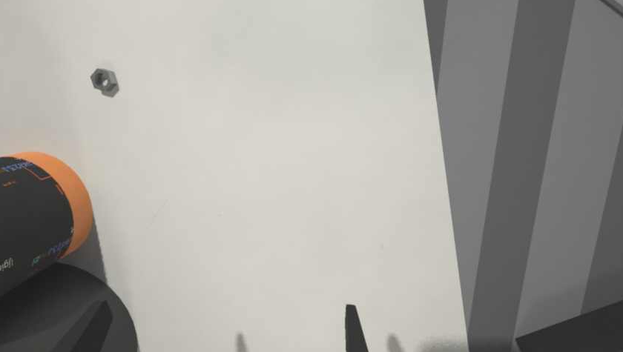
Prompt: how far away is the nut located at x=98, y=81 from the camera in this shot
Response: approx. 19.9 centimetres

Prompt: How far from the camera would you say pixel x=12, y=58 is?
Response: approx. 20.4 centimetres

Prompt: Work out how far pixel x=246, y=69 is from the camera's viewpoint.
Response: approx. 19.2 centimetres

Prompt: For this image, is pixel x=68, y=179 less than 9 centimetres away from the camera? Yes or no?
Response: no

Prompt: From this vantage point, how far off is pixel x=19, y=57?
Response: approx. 20.4 centimetres

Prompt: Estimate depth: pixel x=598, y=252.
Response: approx. 19.4 centimetres

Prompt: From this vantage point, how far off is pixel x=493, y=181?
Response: approx. 19.2 centimetres

